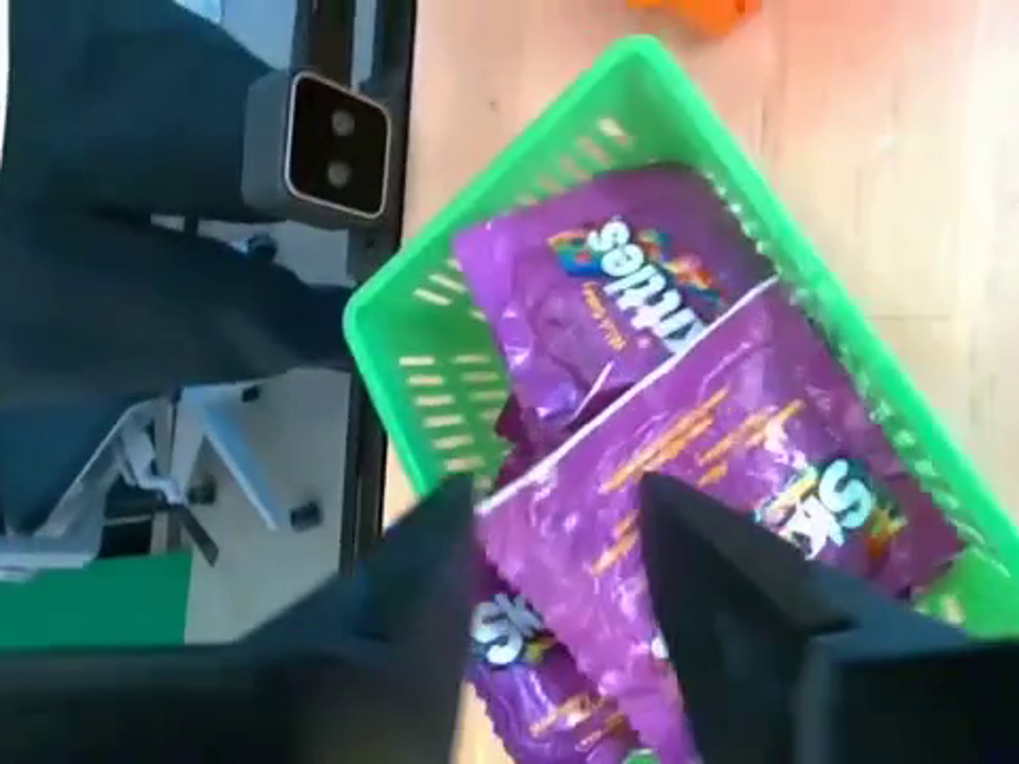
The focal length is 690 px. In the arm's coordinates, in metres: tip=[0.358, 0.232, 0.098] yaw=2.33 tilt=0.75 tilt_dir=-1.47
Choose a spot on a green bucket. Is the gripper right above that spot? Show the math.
Green bucket: pixel (446, 298)
Spot straight below the gripper: (759, 474)
Offset right in the image ≈ -0.077 m
Offset up in the image ≈ 0.051 m
Image right, in the arm's axes = (cos(yaw), sin(yaw)) = (cos(2.33), sin(2.33)) = (-0.688, 0.725)
Image up, in the arm's axes = (-sin(yaw), cos(yaw)) = (-0.725, -0.688)
Move = offset right × image right + offset up × image up = -0.077 × (-0.688, 0.725) + 0.051 × (-0.725, -0.688) = (0.016, -0.091) m
New position = tip + move = (0.358, 0.232) + (0.016, -0.091) = (0.374, 0.141) m
Distance to move = √(0.016² + (-0.091)²) = 0.092 m
Lined up (within 0.02 m)? 0.092 ≥ 0.02, so no
